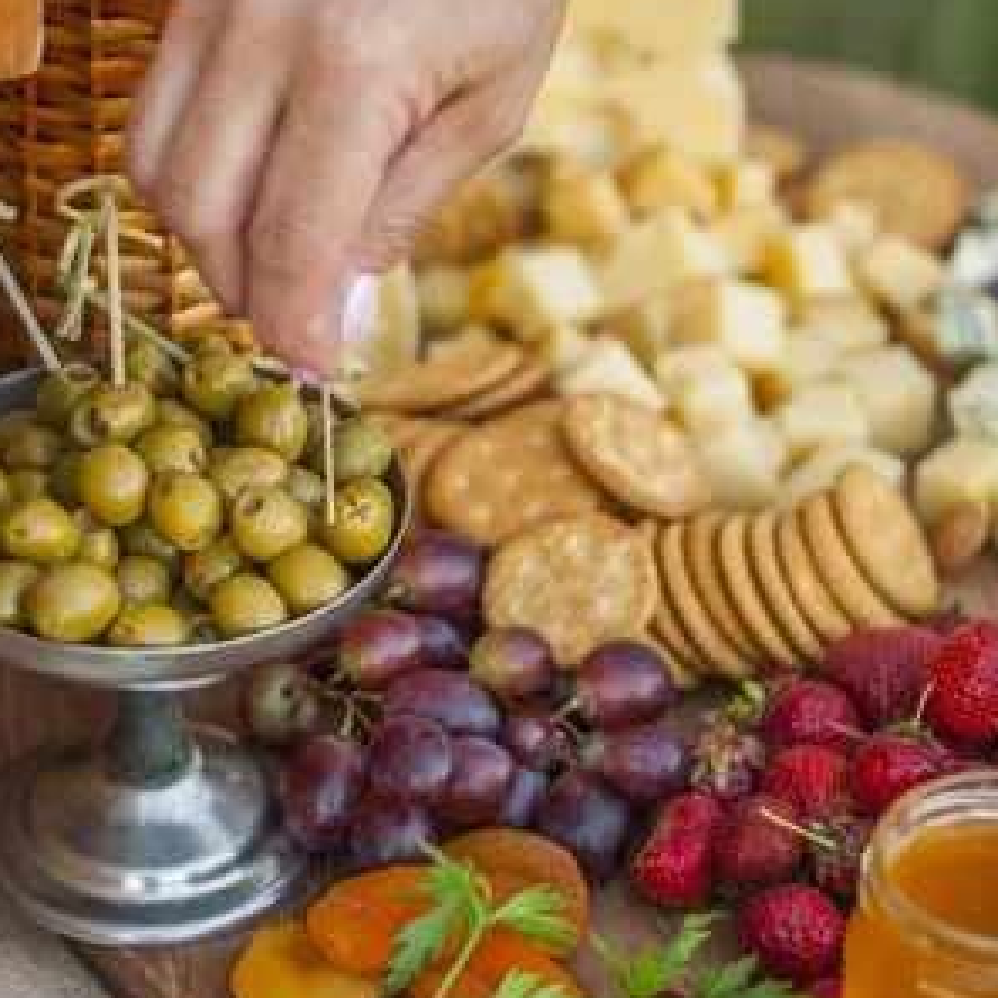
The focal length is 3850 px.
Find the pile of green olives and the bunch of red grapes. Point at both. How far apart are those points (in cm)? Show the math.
Pile of green olives: at (150, 504), depth ~ 98.1 cm
Bunch of red grapes: at (466, 726), depth ~ 105.2 cm
Difference across the image ~ 10.2 cm
Depth difference = 105.2 - 98.1 = 7.1 cm
Distance = sqrt(difference across the image**2 + depth difference**2) = sqrt(10.2**2 + 7.1**2) = 12.4 cm
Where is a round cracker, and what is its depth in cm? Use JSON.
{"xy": [571, 584], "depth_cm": 112.5}
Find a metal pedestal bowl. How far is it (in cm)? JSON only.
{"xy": [153, 767], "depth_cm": 102.5}
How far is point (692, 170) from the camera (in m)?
1.344
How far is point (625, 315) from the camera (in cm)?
128.2
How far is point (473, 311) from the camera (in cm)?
129.6
